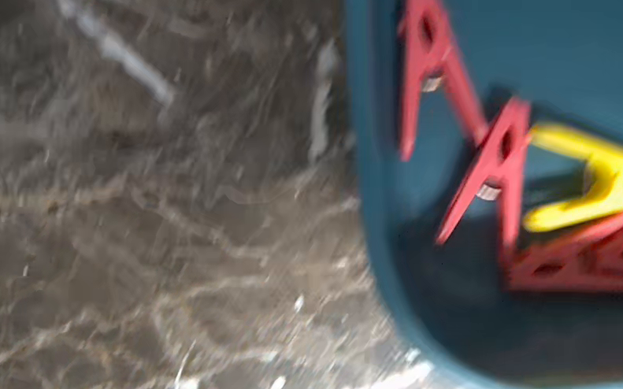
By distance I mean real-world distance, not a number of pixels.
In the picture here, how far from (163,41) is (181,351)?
10.7 centimetres

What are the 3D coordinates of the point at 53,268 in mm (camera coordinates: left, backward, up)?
(92, -215, -27)

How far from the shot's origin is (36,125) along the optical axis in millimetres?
214

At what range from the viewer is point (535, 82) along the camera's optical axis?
0.625 ft

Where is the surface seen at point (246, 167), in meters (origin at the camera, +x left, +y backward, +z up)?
(0.022, -0.207, 0.009)

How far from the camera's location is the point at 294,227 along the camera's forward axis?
20.6cm

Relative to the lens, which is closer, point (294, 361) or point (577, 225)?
point (577, 225)

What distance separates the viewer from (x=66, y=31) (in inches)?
8.33

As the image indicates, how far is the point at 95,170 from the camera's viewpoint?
0.697 ft

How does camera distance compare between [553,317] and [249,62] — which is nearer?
[553,317]

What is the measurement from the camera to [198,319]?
211 millimetres

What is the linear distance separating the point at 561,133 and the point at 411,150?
55 mm

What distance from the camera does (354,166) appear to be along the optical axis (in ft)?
0.664

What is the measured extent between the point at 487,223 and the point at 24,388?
185mm

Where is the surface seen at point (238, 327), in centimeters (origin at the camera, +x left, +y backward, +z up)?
(2.6, -20.9, -4.9)

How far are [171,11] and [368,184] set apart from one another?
4.38 inches

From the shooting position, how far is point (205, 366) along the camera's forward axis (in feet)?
0.693

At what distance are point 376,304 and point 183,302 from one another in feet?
0.239

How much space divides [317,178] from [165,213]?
0.188ft

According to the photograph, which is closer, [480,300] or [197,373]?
[480,300]

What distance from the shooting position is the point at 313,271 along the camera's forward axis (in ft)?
0.675
